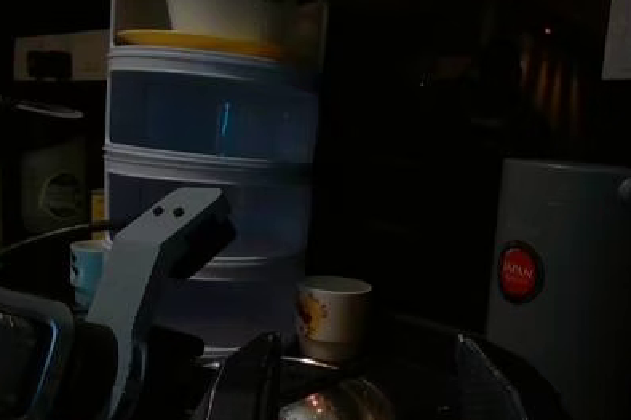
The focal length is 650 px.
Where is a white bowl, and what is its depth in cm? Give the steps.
Position in the image: (210, 13)
Opposite edges: (168, 8), (276, 21)
Apparent size = √((276 - 168)² + (21 - 8)²) = 109 px
Actual size ≈ 10.4 cm
Depth = focal length × actual size / apparent size = 650 × 10.4 / 109 = 62.0 cm
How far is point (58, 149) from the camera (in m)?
0.82
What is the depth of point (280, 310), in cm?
69.9
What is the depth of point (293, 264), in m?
0.70
